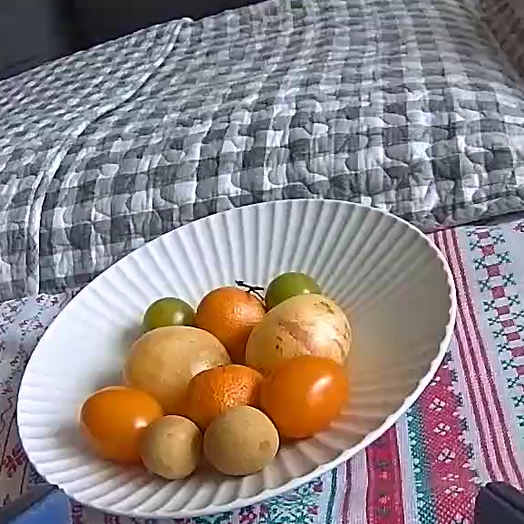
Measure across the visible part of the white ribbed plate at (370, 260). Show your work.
Actual span ≈ 20.8 cm
Edge pixels: (30, 460), (439, 255)
Apparent span = √((439 − 30)² + (460 − 255)²) = 457 px
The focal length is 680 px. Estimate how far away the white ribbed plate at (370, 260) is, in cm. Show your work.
Depth = focal length × actual span ÷ apparent span = 680 × 20.8 ÷ 457 = 30.9 cm
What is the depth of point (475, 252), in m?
0.336
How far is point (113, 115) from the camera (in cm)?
55.8
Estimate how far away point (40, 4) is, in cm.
87.1
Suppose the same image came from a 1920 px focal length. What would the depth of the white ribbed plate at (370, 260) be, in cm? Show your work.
Depth = focal length × actual span ÷ apparent span = 1920 × 20.8 ÷ 457 = 87.4 cm
